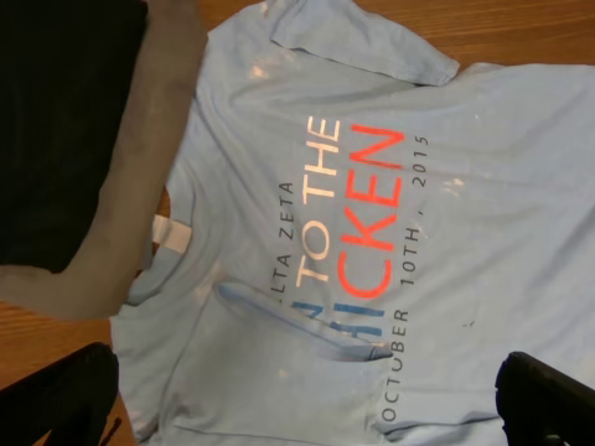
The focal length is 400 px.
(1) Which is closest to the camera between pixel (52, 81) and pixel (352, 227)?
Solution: pixel (52, 81)
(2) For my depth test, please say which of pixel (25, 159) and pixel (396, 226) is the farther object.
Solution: pixel (396, 226)
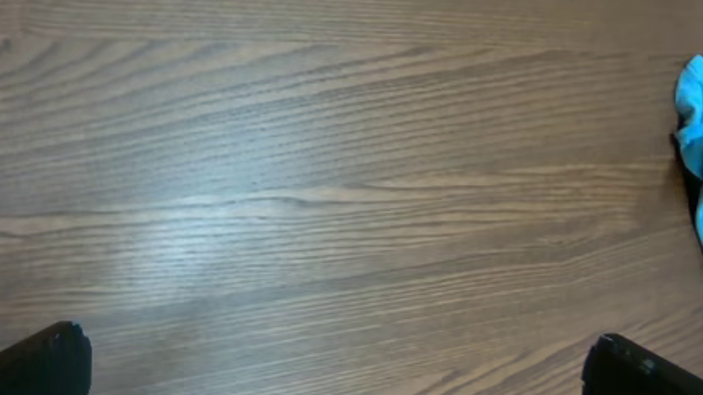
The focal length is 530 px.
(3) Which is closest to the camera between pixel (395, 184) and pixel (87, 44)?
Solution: pixel (87, 44)
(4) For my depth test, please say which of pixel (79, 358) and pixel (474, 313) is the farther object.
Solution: pixel (474, 313)
